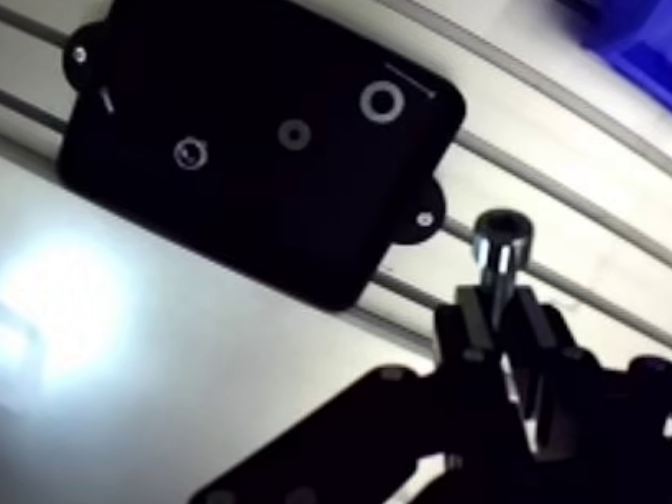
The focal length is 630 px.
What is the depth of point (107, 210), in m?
0.351
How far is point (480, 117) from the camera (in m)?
0.347
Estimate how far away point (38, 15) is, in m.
0.314
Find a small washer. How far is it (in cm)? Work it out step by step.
Position in the image: (380, 87)
Edge pixels: (360, 102), (405, 102)
Apparent span = 405 - 360 = 45 px
True span ≈ 2.4 cm
Depth = focal length * true span / apparent span = 630 * 2.4 / 45 = 33.6 cm
